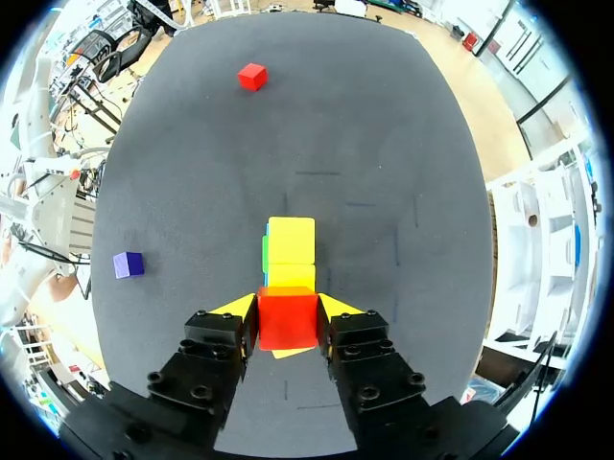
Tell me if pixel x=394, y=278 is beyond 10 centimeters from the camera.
Yes.
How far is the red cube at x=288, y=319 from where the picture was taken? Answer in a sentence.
By my estimate, the red cube at x=288, y=319 is 10.2 centimeters from the camera.
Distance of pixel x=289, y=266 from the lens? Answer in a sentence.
Pixel x=289, y=266 is at a depth of 12.6 centimeters.
